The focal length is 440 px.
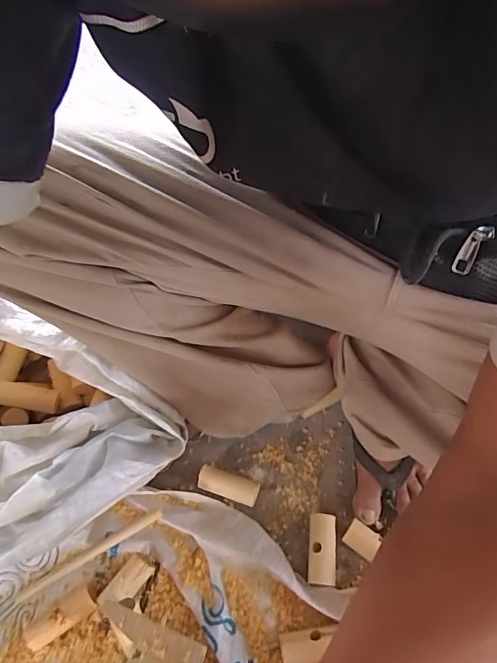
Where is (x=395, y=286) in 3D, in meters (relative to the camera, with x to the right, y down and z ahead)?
(0.122, -0.037, 0.368)

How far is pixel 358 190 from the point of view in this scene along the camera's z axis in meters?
0.28

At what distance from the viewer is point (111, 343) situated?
1.549ft

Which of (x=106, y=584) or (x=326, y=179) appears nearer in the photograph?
(x=326, y=179)

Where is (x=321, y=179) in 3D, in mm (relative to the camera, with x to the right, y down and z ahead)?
(44, -93, 272)

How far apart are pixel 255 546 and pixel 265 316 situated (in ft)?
0.87

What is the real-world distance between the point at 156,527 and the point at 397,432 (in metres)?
0.32

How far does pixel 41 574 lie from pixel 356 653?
1.359 ft

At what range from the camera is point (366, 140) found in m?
0.23

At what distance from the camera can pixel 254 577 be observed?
51.1 cm

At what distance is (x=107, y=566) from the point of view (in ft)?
1.75

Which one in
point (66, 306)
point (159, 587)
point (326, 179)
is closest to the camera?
point (326, 179)

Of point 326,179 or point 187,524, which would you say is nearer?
point 326,179

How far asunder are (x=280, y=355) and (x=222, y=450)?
16.7 cm

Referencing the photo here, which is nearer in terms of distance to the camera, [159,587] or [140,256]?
[140,256]

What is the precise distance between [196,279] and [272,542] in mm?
330

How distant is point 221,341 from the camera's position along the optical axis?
486 millimetres

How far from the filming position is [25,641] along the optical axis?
1.556 ft

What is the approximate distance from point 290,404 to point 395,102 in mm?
426

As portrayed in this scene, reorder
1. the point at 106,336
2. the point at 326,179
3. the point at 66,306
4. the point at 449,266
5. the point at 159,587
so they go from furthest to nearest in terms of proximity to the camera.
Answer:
the point at 159,587 → the point at 106,336 → the point at 66,306 → the point at 449,266 → the point at 326,179

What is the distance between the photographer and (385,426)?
49.9cm

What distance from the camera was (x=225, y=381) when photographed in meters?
0.52

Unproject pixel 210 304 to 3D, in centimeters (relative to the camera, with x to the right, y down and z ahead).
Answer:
(-4.0, -2.9, 46.5)
